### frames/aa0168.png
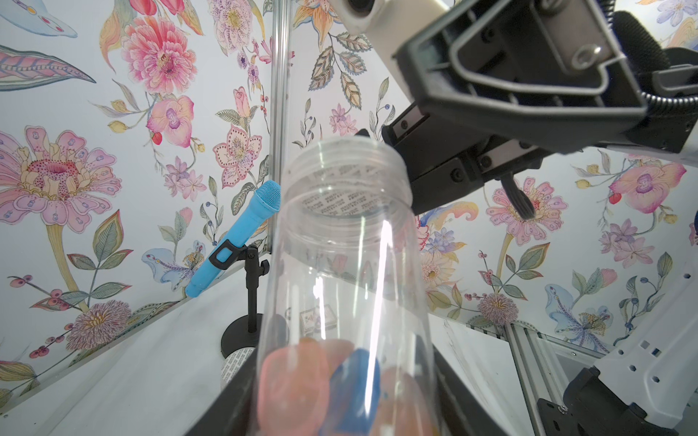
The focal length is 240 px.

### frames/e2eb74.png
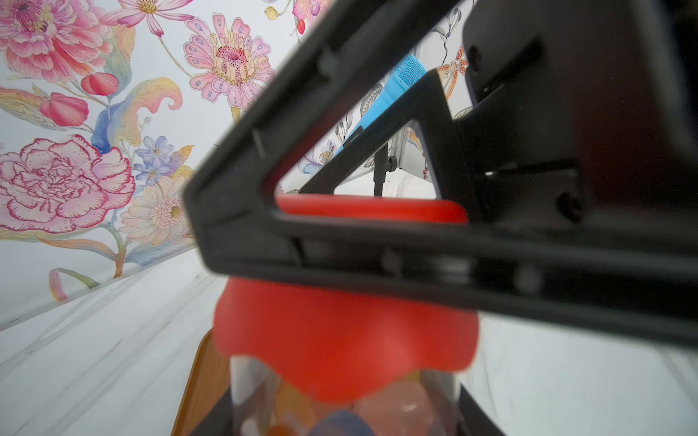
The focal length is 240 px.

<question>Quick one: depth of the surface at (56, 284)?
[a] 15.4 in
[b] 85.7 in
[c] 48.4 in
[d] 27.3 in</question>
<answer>a</answer>
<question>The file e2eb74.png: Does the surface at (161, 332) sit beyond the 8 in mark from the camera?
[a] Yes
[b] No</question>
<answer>a</answer>
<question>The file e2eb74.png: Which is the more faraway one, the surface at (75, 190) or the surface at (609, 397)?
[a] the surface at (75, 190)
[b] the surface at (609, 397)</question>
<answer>a</answer>
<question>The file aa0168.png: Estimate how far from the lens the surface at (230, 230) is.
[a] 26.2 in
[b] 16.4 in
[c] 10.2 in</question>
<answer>b</answer>
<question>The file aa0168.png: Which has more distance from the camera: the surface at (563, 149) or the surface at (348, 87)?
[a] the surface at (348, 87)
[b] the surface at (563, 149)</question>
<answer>a</answer>
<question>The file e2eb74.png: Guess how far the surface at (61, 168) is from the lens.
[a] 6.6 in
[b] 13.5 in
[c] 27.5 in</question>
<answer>b</answer>
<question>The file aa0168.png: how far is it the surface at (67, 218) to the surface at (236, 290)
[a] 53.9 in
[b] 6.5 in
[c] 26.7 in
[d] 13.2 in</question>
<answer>d</answer>
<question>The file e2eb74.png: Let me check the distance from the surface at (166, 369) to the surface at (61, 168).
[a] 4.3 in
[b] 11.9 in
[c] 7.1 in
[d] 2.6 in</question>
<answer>b</answer>
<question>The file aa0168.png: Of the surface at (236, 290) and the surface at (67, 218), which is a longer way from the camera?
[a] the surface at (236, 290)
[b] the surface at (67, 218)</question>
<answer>a</answer>
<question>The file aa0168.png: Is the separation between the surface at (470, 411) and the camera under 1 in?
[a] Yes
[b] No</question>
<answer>b</answer>
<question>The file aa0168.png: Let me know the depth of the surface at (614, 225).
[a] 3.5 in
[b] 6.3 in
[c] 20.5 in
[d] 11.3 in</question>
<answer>c</answer>
